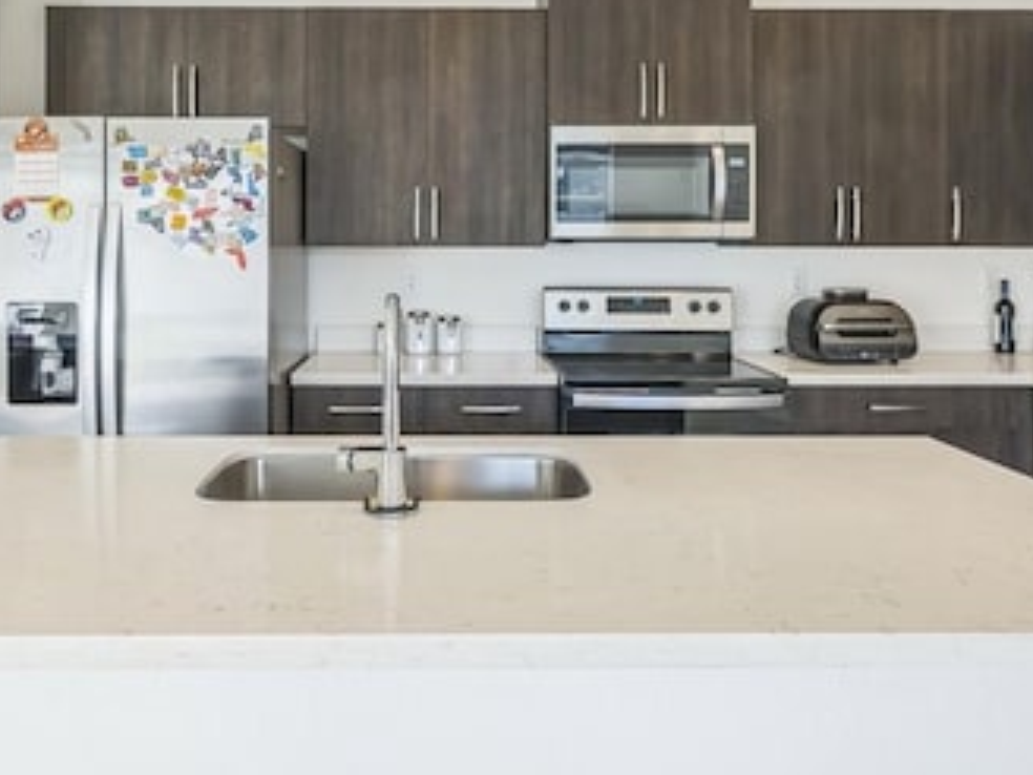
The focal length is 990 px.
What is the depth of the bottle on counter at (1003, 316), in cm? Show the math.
Endpoints: (1004, 278), (1004, 354)
Actual size: about 29.8 cm
Size in the image = 354 - 278 = 76 px
Depth = focal length * actual size / size in the image = 990 * 29.8 / 76 = 388.2 cm
